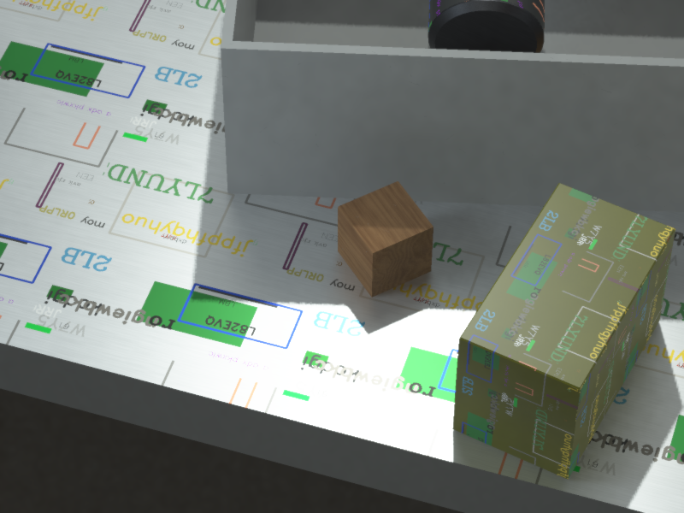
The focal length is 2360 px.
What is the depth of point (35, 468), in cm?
92.4
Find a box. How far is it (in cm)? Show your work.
Location: (561, 329)
Endpoints: (492, 445), (628, 210)
Apparent size = sqrt((628 - 492)^2 + (445 - 210)^2) = 272 px
Real size ≈ 14.5 cm
Distance from the camera = focal length * real size / apparent size = 2360 * 14.5 / 272 = 125.8 cm
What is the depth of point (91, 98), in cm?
142.8
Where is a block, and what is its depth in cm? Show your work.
Location: (385, 238)
Endpoints: (366, 194), (404, 282)
Apparent size = sqrt((404 - 366)^2 + (282 - 194)^2) = 96 px
Real size ≈ 5.5 cm
Distance from the camera = focal length * real size / apparent size = 2360 * 5.5 / 96 = 135.2 cm
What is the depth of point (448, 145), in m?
1.339
